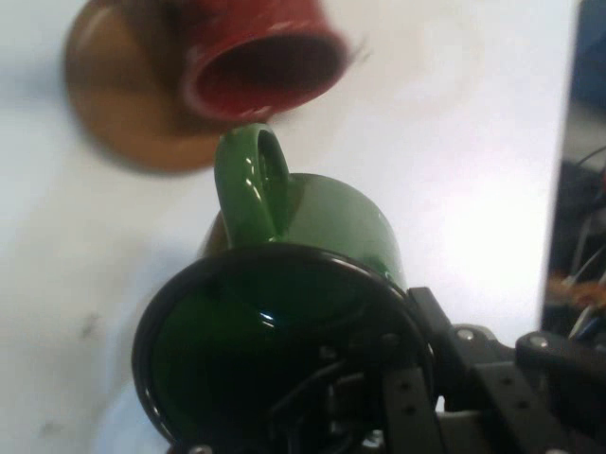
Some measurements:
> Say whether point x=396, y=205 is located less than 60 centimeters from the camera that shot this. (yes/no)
yes
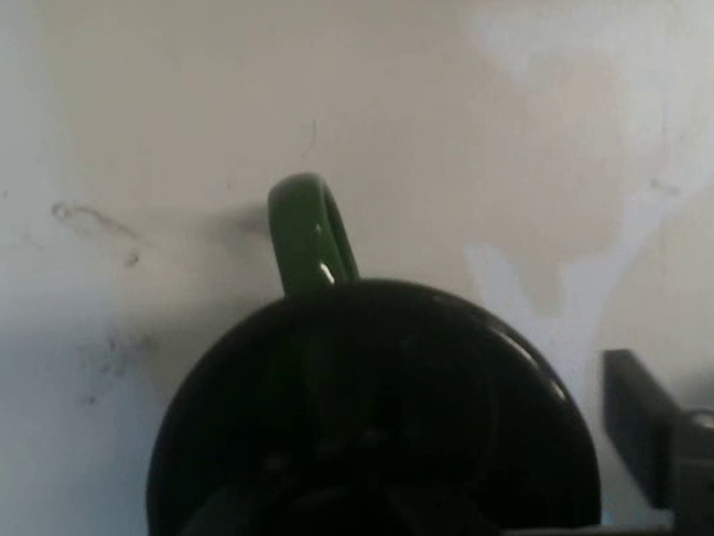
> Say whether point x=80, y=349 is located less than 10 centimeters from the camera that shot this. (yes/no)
no
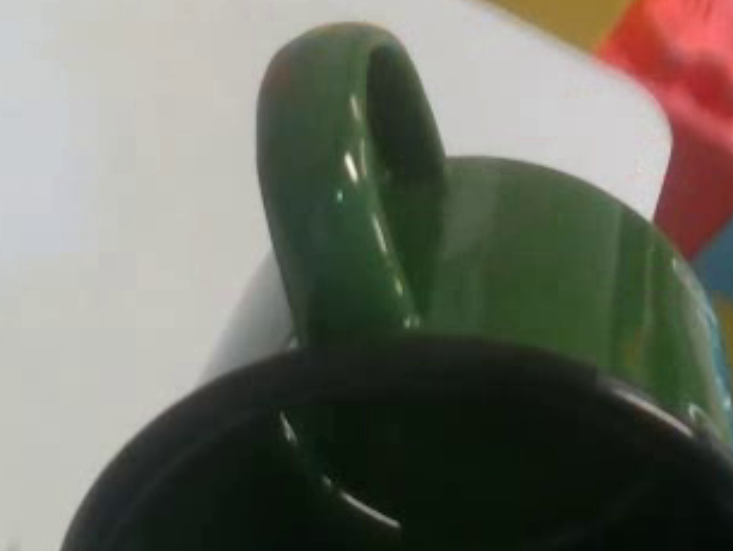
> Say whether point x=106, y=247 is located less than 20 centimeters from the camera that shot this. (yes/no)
no
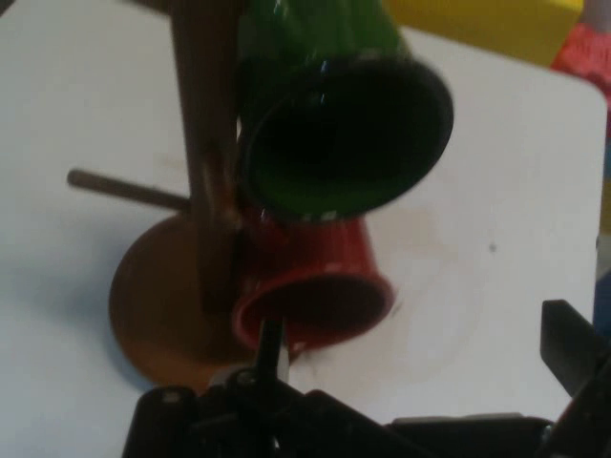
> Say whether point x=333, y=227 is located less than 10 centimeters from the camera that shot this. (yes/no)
no
